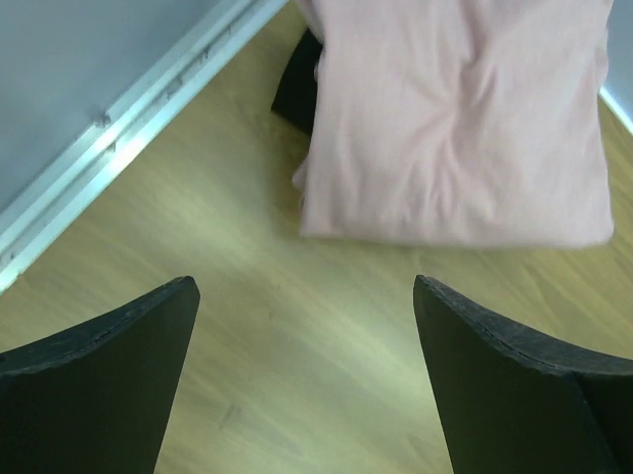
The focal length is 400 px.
camera to the black shirt @ (x=298, y=82) distance pls
Answer in cm. Roughly is fine. 34cm
camera to the spot at pixel (x=357, y=451) distance pls
Answer in cm. Roughly is fine. 37cm
camera to the pink shirt @ (x=461, y=112) distance pls
Answer in cm. Roughly is fine. 26cm
camera to the spot at pixel (x=471, y=144) distance pls
Answer in cm. Roughly is fine. 27cm
camera to the spot at pixel (x=394, y=207) distance pls
Answer in cm. Roughly is fine. 27cm
camera to the spot at pixel (x=392, y=116) distance pls
Answer in cm. Roughly is fine. 26cm
What's the distance to the spot at pixel (x=231, y=319) from the camera position? Answer in cm. Roughly is fine. 34cm
Determine whether the spot at pixel (x=452, y=106) is positioned at a distance of less than 10cm from the camera. no
